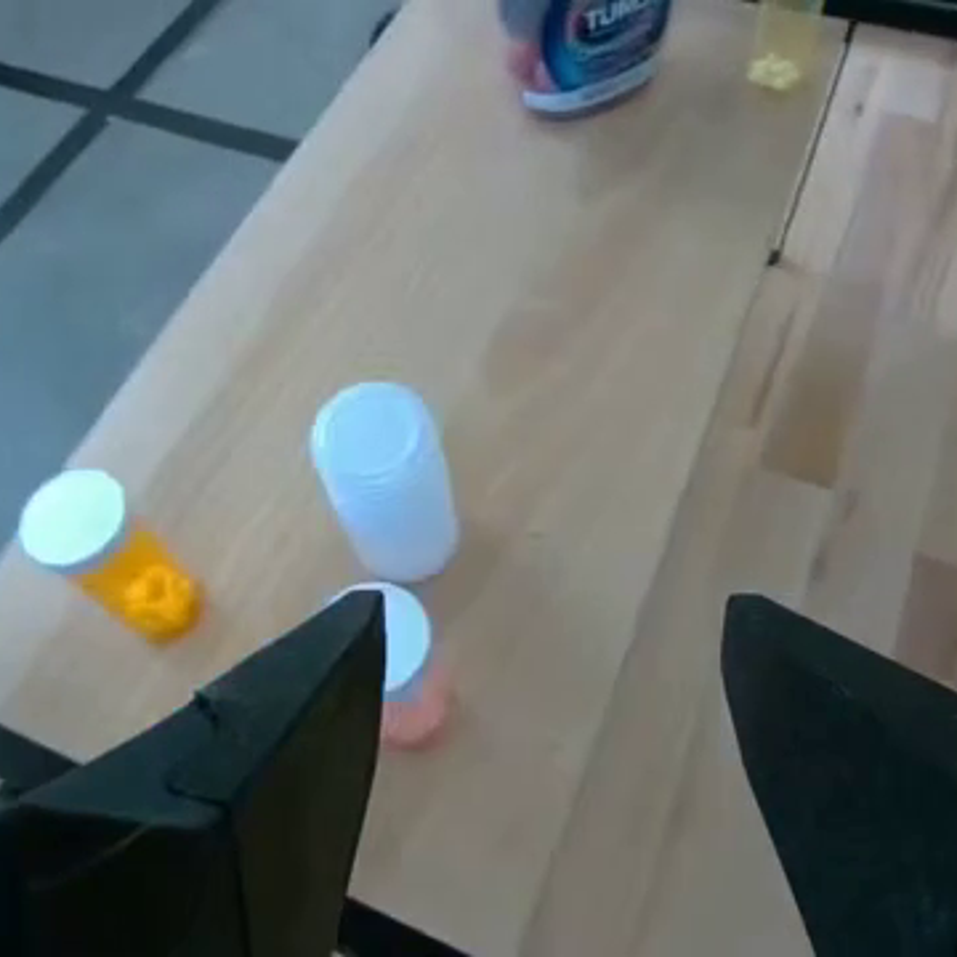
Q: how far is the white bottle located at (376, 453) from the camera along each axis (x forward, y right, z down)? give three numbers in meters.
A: (0.212, -0.028, -0.008)
